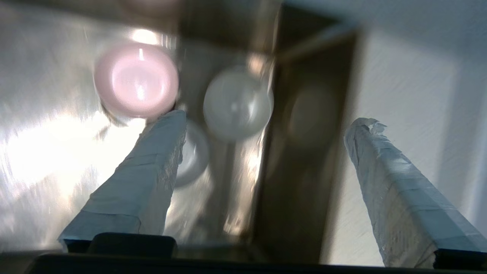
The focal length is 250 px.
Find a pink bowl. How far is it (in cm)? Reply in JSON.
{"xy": [136, 80], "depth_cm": 39.5}
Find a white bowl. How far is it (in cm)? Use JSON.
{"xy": [237, 102], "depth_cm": 44.2}
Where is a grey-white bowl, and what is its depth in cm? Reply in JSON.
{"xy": [193, 152], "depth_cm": 44.0}
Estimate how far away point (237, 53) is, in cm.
44.8
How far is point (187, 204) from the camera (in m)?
0.449
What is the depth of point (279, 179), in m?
0.447
